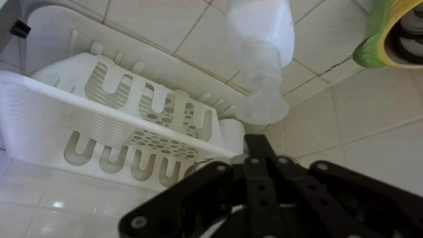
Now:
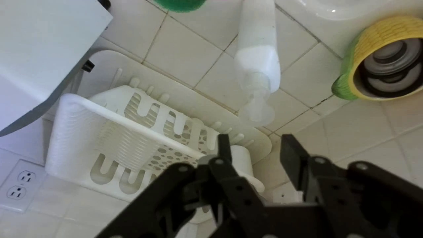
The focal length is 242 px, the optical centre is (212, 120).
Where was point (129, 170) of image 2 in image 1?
[109, 147]
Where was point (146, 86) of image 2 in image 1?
[113, 53]
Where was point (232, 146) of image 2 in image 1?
[224, 121]
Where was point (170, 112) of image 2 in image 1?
[146, 84]
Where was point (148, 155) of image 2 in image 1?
[128, 132]
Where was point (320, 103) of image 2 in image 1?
[330, 70]
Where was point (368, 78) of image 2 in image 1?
[401, 39]
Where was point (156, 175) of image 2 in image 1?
[141, 150]
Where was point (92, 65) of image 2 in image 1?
[28, 29]
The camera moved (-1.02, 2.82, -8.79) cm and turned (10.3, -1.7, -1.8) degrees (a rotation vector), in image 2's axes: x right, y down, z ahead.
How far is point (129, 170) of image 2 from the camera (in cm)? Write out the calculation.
Same point in image 1: (109, 147)
Lens distortion: small
Without the rotation = (109, 147) rotated by (-10.3, 1.7, 1.8) degrees = (112, 189)
Disparity in y = 189 - 170 = 19 px
Pixels from centre = 189 - 120 = 69 px
Depth = (focal length * move down - pixels from centre * move ahead) / disparity = (242 * 2.82 - 69 * (-8.79)) / 19 = (682.44 - (-606.51)) / 19 = 1288.95 / 19 = 67.8 cm
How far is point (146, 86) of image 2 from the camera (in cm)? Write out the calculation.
Same point in image 1: (113, 53)
Lens distortion: small
Without the rotation = (113, 53) rotated by (-10.3, 1.7, 1.8) degrees = (126, 96)
Disparity in x = 126 - 146 = -20 px
Pixels from centre = 126 - 212 = -86 px
Depth = (focal length * move right - pixels from centre * move ahead) / disparity = (242 * (-1.02) - (-86) * (-8.79)) / (-20) = (-246.84 - 755.94) / (-20) = -1002.78 / (-20) = 50.1 cm
